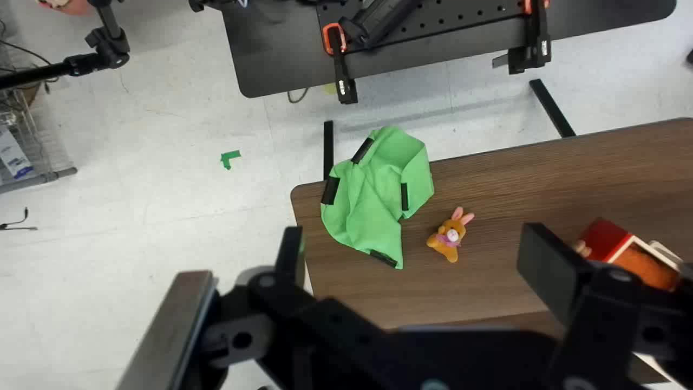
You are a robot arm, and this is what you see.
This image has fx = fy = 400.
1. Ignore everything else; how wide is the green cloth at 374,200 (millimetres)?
Roughly 164 mm.
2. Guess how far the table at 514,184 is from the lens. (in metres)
That's 0.643 m.
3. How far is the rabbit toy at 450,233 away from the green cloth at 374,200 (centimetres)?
approx 13.4 cm
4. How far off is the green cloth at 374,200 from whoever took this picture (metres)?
Looks like 0.661 m.
